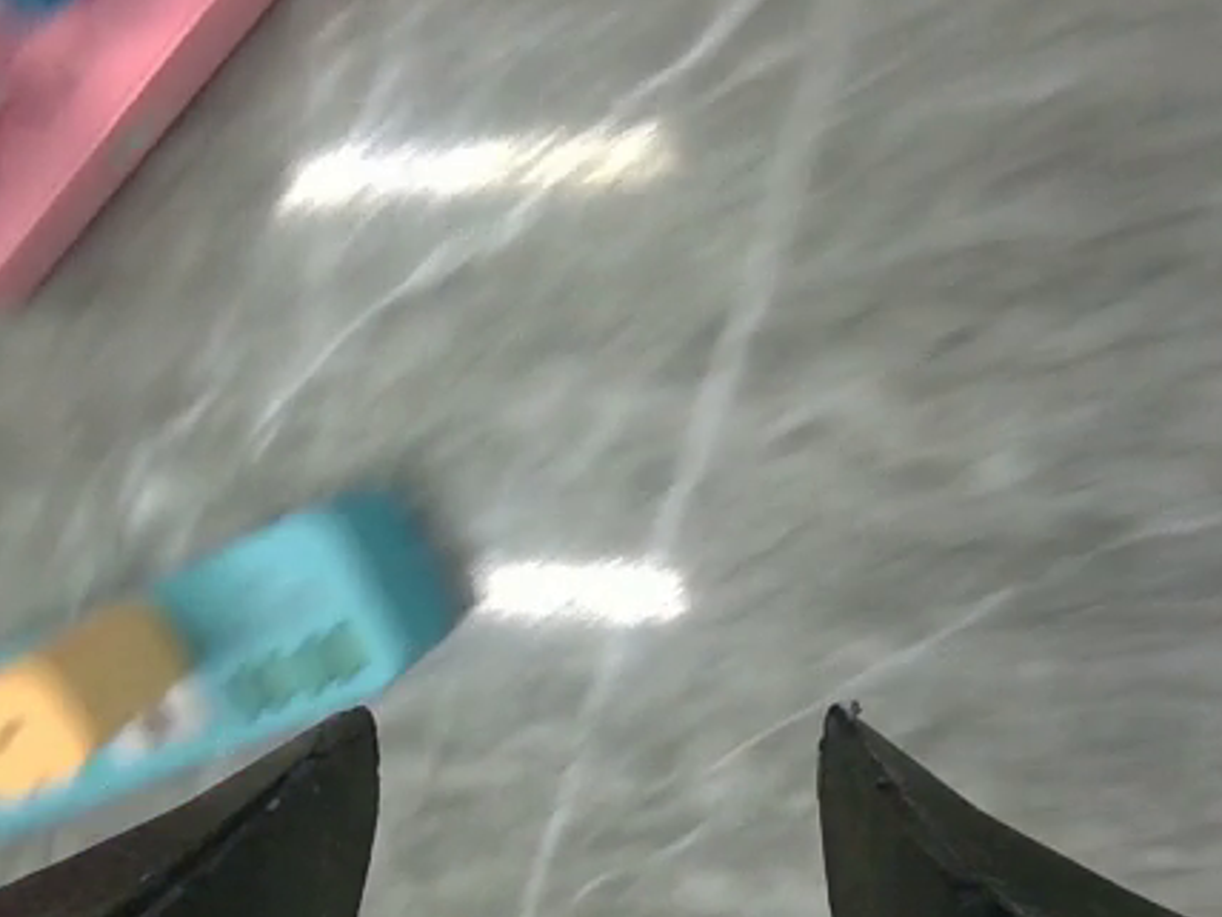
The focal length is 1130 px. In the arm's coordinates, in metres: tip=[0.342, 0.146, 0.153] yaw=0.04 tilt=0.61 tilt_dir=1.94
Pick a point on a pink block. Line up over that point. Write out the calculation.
Pink block: at (101, 75)
Going straight down, the gripper lands at: (745, 510)
Gap right in the image ≈ -0.142 m
Gap up in the image ≈ 0.101 m
Image right, in the arm's axes = (cos(yaw), sin(yaw)) = (cos(0.04), sin(0.04)) = (0.999, 0.040)
Image up, in the arm's axes = (-sin(yaw), cos(yaw)) = (-0.040, 0.999)
Move = gap right · image right + gap up · image up = -0.142 · (0.999, 0.040) + 0.101 · (-0.040, 0.999) = (-0.146, 0.095) m
New position = tip + move = (0.342, 0.146) + (-0.146, 0.095) = (0.196, 0.241) m
Distance to move = √((-0.146)² + 0.095²) = 0.174 m
Lined up already (within 0.02 m)? 0.174 ≥ 0.02, so no
